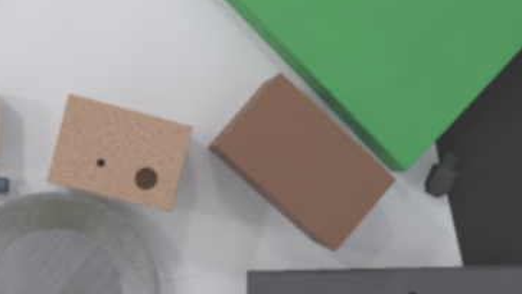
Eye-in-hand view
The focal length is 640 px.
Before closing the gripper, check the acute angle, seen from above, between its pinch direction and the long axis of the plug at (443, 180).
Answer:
65°
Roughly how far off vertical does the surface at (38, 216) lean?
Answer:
64°
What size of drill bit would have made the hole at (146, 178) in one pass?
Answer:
13 mm
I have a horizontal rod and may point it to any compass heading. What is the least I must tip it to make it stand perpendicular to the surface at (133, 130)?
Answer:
90°
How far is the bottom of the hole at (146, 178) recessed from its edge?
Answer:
15 mm
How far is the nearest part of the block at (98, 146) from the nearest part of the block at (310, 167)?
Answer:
17 mm
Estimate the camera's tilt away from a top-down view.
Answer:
12°
